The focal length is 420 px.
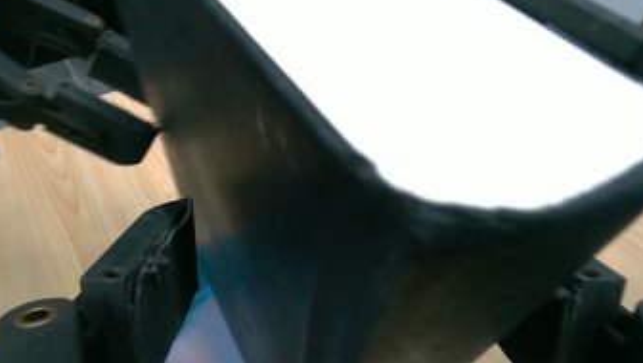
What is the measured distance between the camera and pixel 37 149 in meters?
0.363

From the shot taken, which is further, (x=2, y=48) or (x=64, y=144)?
(x=64, y=144)

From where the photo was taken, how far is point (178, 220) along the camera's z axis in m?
0.084

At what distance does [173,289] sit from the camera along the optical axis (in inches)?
3.05

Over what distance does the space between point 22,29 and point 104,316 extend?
17.9cm

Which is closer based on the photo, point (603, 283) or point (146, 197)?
point (603, 283)

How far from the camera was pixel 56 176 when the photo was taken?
34.3cm

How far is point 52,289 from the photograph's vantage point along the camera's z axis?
27.4cm

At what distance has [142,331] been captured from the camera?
2.58 inches

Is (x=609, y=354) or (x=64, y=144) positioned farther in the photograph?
(x=64, y=144)

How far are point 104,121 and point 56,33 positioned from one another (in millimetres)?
64

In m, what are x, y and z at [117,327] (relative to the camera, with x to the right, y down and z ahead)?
(-0.032, 0.023, 0.062)

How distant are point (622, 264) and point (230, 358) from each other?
0.289 meters

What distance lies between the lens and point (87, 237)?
30.4cm

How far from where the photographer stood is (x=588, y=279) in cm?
7.0

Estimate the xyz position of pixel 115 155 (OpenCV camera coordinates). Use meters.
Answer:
(-0.085, -0.011, 0.166)

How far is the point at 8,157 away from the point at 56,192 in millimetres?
72

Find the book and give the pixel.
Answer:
[347, 285]
